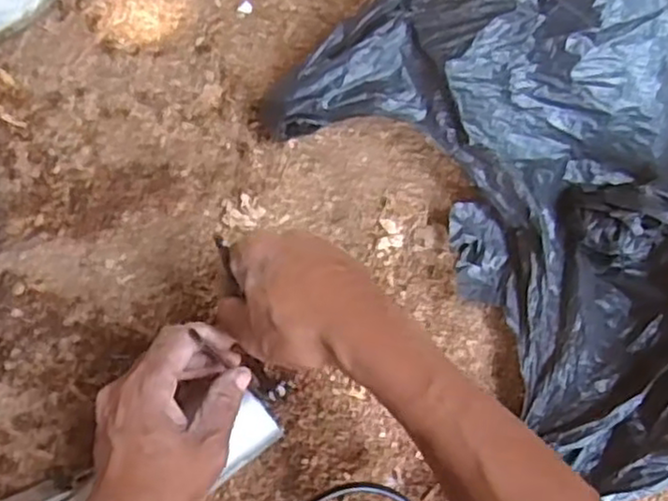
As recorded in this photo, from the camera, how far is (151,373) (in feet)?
1.44

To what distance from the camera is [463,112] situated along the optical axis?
54.2 centimetres

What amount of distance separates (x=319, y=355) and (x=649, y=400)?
0.28 metres

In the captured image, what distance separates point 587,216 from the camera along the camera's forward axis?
1.805 feet

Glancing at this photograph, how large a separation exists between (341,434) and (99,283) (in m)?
0.22

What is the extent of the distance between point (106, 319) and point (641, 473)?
41.7 centimetres

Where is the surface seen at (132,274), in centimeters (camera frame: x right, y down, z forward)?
(-15.1, 2.1, 56.3)

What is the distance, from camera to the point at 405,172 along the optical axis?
594 millimetres

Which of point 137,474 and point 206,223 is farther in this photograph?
point 206,223

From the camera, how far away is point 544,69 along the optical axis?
1.753ft

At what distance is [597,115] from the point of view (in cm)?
55.0

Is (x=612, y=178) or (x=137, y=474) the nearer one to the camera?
(x=137, y=474)

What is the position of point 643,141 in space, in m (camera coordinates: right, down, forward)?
(0.243, -0.084, 0.559)

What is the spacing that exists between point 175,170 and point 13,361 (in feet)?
0.61

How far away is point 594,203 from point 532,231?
0.174 ft

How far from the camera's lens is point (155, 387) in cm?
43.7

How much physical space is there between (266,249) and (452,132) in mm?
190

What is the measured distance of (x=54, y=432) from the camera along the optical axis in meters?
0.55

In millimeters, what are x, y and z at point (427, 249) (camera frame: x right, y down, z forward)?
(77, 1, 582)

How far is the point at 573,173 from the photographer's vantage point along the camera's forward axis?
582 mm
